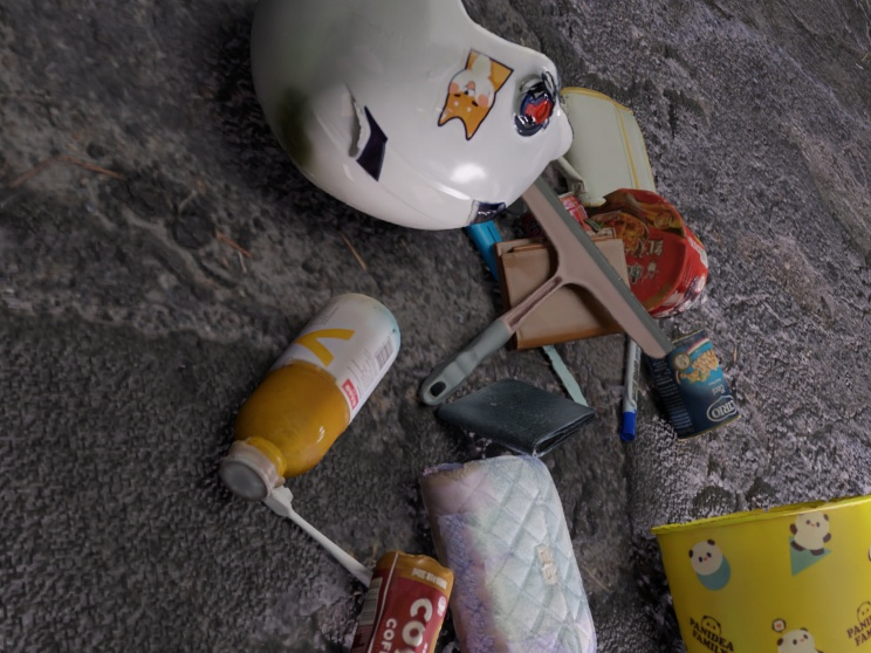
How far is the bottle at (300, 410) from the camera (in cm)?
76.0
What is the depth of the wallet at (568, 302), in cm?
103.8
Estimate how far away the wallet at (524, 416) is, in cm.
93.9
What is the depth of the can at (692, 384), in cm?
121.8
